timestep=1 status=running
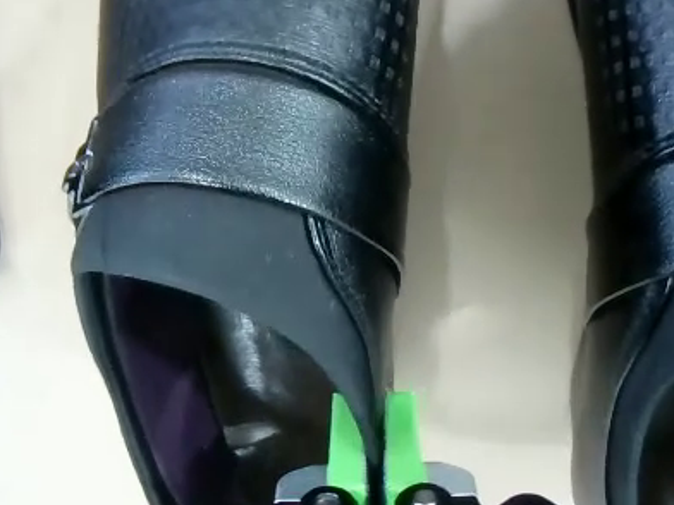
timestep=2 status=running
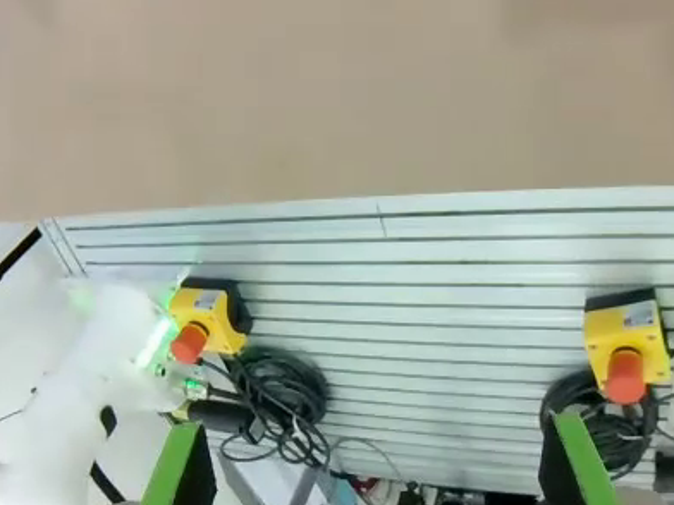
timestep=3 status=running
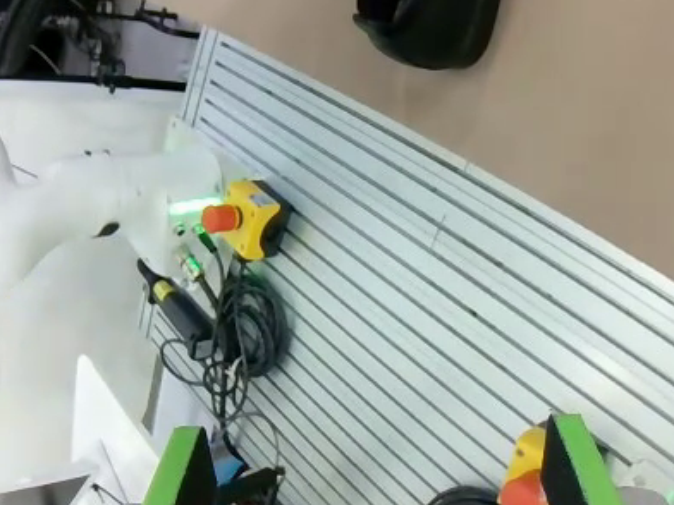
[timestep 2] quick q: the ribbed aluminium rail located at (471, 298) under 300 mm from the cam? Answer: no
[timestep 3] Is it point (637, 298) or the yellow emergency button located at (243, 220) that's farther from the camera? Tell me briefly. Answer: The yellow emergency button located at (243, 220) sits farther back.
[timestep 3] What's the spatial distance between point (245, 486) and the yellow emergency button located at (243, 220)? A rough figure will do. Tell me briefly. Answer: The distance is about 326 mm.
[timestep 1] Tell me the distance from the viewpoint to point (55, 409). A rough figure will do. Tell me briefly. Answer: Point (55, 409) sits about 272 mm away.
